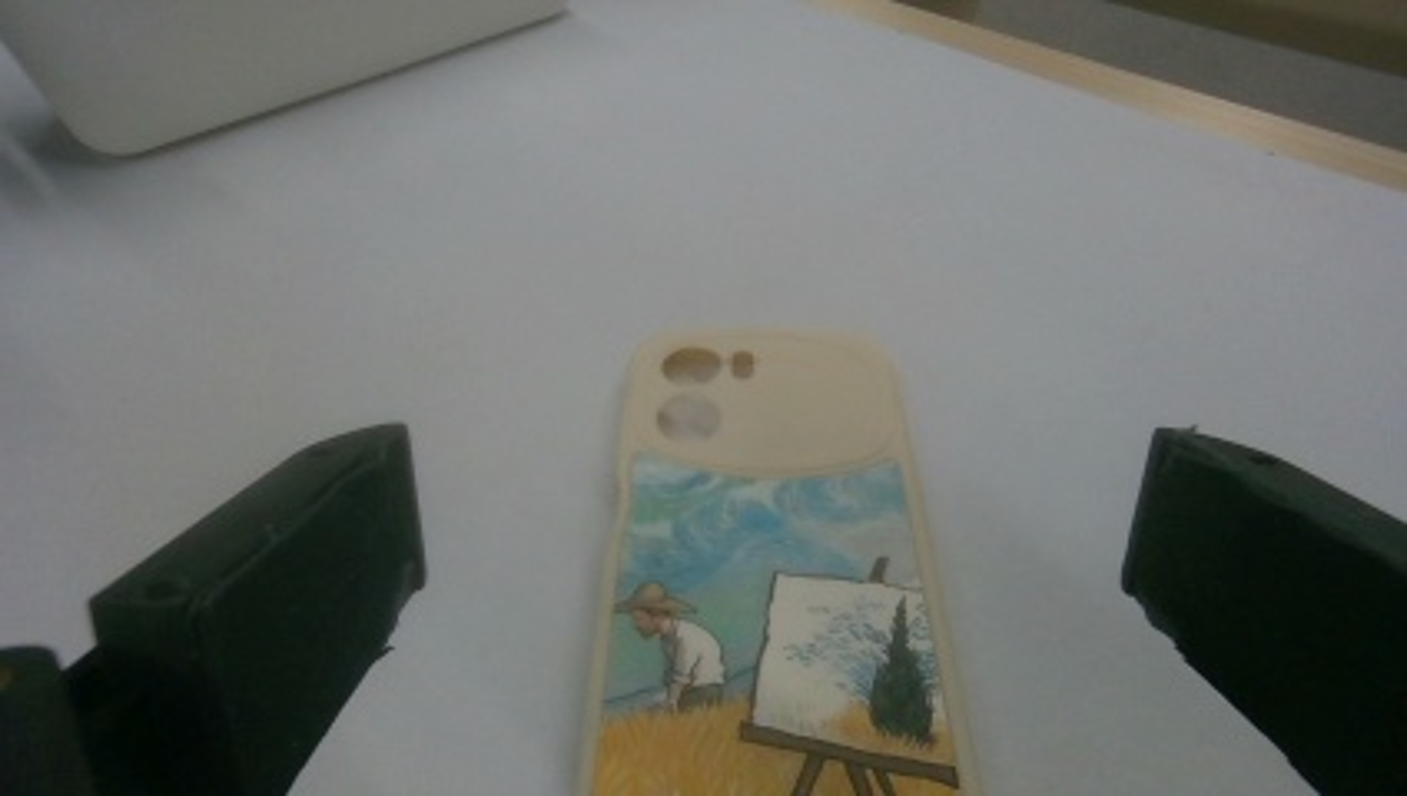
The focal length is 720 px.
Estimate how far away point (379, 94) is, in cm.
36.3
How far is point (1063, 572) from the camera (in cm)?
18.8
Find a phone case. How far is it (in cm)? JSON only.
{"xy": [774, 678], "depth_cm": 15.2}
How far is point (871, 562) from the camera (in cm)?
17.2
